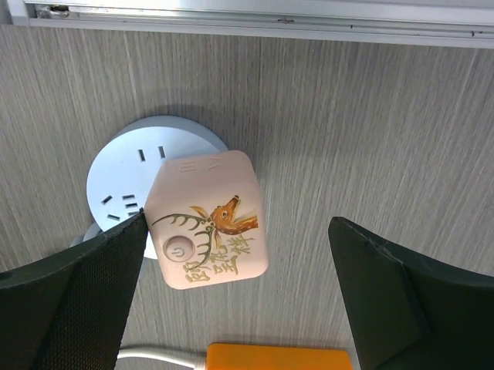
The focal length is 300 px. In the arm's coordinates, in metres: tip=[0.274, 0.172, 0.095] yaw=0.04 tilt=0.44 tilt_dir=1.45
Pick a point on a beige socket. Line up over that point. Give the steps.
Beige socket: pixel (204, 215)
Spot straight below the gripper: (240, 223)
Offset right in the image: about -0.017 m
Offset up in the image: about 0.007 m
Image right, in the arm's axes = (cos(yaw), sin(yaw)) = (cos(0.04), sin(0.04)) = (0.999, 0.040)
Image up, in the arm's axes = (-sin(yaw), cos(yaw)) = (-0.040, 0.999)
Move = offset right * image right + offset up * image up = -0.017 * (0.999, 0.040) + 0.007 * (-0.040, 0.999) = (-0.017, 0.006) m
Goal = tip + move = (0.274, 0.172) + (-0.017, 0.006) = (0.257, 0.178) m
Distance to move = sqrt((-0.017)^2 + 0.006^2) = 0.018 m
Already lined up (within 0.02 m)? 0.018 < 0.02, so yes
